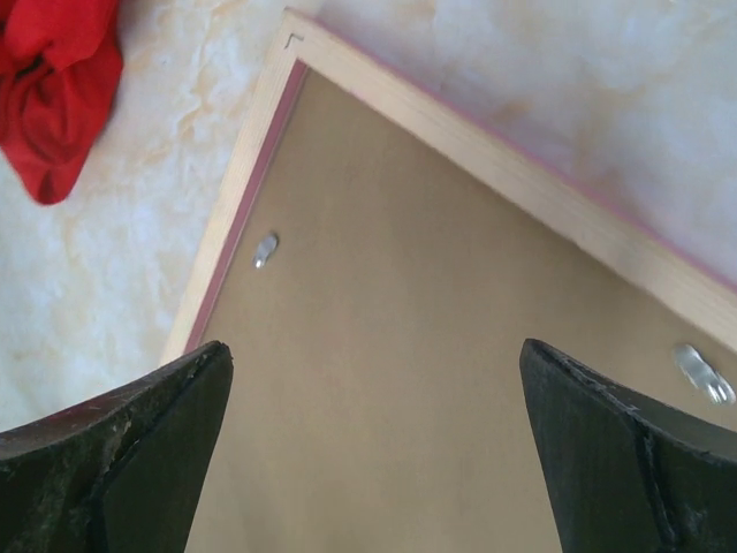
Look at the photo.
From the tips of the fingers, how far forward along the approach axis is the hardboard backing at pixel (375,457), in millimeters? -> approximately 18 mm
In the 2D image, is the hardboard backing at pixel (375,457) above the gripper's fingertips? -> no
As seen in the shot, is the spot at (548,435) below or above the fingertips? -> below
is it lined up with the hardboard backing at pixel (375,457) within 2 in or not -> no
